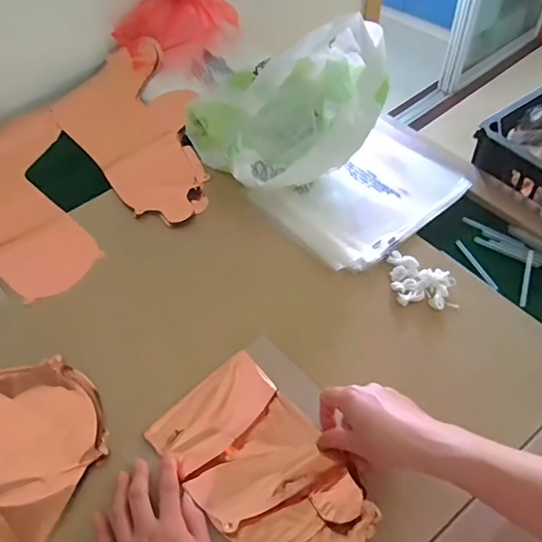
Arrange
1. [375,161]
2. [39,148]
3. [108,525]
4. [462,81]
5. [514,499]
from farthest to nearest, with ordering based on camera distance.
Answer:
[462,81] → [39,148] → [375,161] → [108,525] → [514,499]

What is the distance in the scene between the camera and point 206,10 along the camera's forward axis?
914 millimetres

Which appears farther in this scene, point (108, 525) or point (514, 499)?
point (108, 525)

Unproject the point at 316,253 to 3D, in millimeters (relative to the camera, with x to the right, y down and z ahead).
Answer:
(56, -22, 601)

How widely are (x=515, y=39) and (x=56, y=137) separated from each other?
221.0cm

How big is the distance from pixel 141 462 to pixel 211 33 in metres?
0.770

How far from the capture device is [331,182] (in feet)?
2.230

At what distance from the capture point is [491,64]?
217.5cm

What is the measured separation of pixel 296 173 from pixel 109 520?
0.459 m

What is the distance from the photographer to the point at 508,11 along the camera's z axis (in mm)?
2063

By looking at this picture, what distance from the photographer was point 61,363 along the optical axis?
20.39 inches

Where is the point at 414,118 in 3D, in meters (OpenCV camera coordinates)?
(0.647, -0.690, 2.206)

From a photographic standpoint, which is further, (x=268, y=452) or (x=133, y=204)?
(x=133, y=204)

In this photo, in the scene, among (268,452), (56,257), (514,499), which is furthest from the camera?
(56,257)

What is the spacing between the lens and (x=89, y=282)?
0.599 meters

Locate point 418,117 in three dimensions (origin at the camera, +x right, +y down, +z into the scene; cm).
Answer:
(66.4, -69.2, 220.1)

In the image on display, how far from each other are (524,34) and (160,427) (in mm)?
2525

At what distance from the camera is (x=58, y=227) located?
2.160 ft

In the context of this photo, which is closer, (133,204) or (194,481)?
(194,481)

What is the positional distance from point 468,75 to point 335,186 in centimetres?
174.3

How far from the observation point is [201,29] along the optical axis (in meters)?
0.897

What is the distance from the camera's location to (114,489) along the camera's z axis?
43.4cm

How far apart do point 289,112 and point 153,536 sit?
63.3 cm
